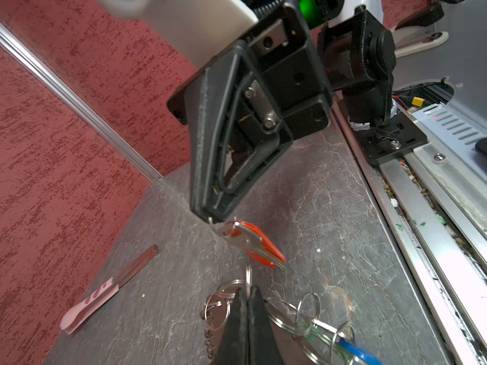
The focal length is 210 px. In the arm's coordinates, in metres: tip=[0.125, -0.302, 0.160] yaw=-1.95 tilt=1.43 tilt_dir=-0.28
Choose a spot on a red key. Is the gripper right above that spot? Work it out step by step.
Red key: pixel (254, 243)
Where the gripper would land: below the image
Offset right in the image ≈ 0.009 m
Offset up in the image ≈ 0.022 m
Image right, in the arm's axes = (cos(yaw), sin(yaw)) = (cos(-1.95), sin(-1.95)) = (-0.370, -0.929)
Image up, in the arm's axes = (-sin(yaw), cos(yaw)) = (0.929, -0.370)
Move = offset right · image right + offset up · image up = 0.009 · (-0.370, -0.929) + 0.022 · (0.929, -0.370) = (0.017, -0.017) m
Target = tip + move = (0.125, -0.302) + (0.017, -0.017) = (0.142, -0.319) m
Length of the move = √(0.017² + (-0.017)²) = 0.024 m
Lined up (within 0.02 m)? 0.024 ≥ 0.02, so no
